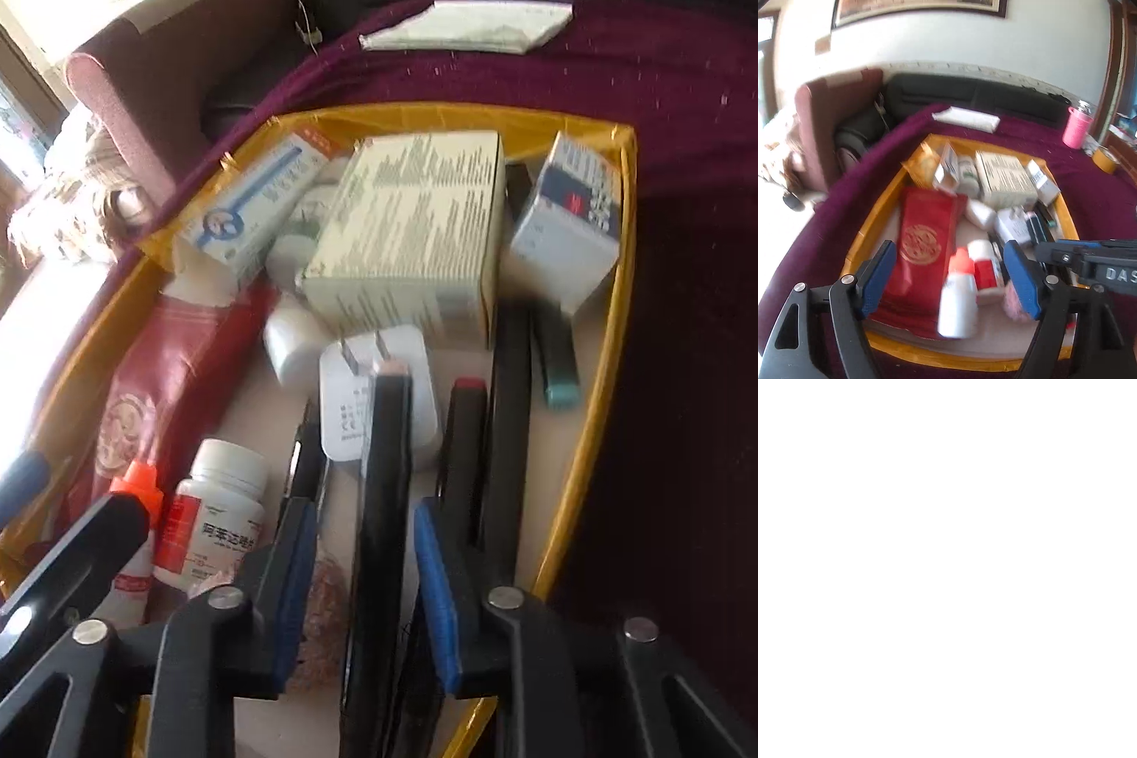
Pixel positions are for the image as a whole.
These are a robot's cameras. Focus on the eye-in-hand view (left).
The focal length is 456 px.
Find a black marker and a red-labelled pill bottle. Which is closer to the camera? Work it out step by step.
Black marker: pixel (378, 579), depth ≈ 11.4 cm
Red-labelled pill bottle: pixel (212, 513), depth ≈ 14.8 cm
Compare the depths: 11.4 < 14.8
Closer to the camera: black marker
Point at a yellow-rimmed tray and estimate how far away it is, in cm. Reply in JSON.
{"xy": [614, 327], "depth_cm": 12.6}
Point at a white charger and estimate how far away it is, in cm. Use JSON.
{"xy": [372, 395], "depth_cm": 13.5}
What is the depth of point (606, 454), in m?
0.147
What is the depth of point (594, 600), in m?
0.126
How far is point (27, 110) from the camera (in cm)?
181.4
